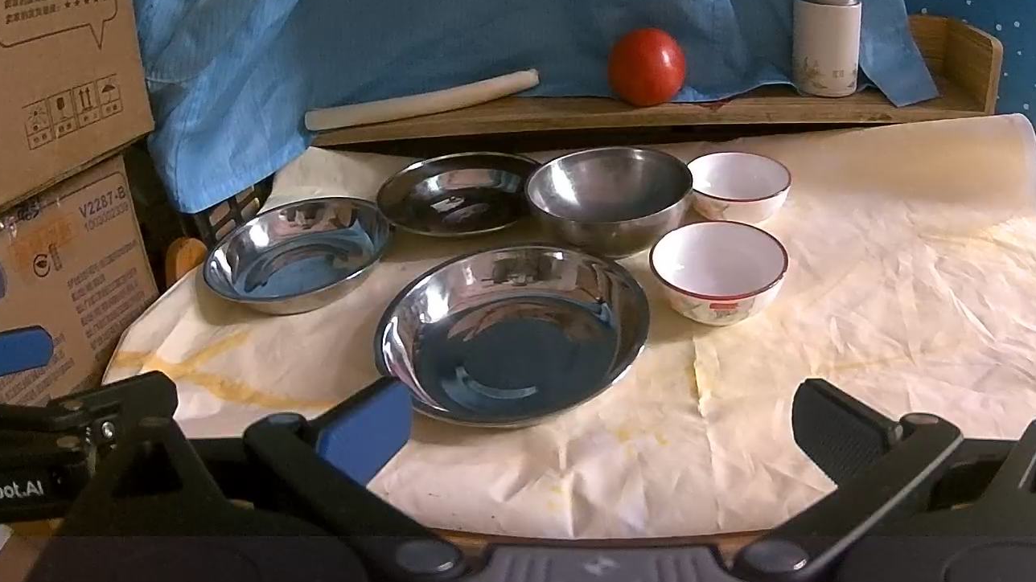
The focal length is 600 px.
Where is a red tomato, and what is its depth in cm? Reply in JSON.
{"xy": [645, 63], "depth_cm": 50.2}
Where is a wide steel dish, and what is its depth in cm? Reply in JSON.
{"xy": [507, 335], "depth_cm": 36.0}
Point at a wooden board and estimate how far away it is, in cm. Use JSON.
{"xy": [963, 56], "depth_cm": 51.5}
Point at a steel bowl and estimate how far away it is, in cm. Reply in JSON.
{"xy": [302, 256], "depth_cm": 44.3}
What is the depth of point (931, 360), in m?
0.321
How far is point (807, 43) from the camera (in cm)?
51.2
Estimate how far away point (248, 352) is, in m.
0.357
